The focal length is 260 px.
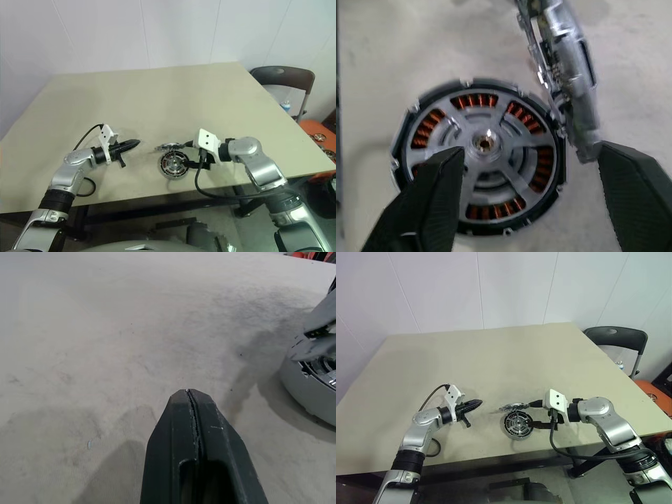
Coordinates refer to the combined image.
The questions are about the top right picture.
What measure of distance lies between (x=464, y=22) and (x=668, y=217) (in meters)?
0.211

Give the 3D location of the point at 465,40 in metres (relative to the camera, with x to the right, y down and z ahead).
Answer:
(-0.032, -0.070, 0.211)

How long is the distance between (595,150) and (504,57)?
0.399ft

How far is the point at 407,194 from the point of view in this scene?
67mm

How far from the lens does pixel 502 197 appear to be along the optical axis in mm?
132

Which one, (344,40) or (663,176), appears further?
(344,40)

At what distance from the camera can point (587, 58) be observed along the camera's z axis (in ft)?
0.341

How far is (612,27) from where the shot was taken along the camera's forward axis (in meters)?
0.244

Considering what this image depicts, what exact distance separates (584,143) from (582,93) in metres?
0.023

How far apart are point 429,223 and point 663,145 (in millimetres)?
173

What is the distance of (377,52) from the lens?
0.642 feet

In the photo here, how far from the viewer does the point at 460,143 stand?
0.442ft

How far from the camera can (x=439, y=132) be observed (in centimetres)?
13.6

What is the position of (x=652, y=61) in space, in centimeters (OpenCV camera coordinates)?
(13.2, -5.8, 22.5)

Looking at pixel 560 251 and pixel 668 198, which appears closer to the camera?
pixel 668 198

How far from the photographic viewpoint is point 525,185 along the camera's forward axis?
133 mm

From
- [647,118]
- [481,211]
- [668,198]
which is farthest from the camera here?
[647,118]

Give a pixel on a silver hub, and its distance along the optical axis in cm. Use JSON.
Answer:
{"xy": [479, 143], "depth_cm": 13.8}
